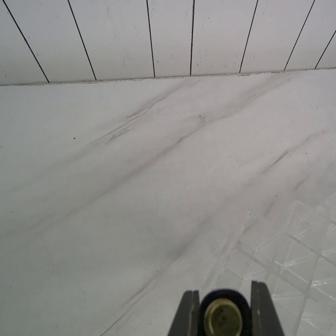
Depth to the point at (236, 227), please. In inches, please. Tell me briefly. Its depth is about 8.7 inches.
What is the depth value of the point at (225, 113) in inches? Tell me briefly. The camera is 11.0 inches from the point at (225, 113).
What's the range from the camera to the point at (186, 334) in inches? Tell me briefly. 2.8 inches.
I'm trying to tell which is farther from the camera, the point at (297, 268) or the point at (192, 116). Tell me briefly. That would be the point at (192, 116).
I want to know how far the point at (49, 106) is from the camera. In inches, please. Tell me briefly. It's roughly 11.4 inches from the lens.
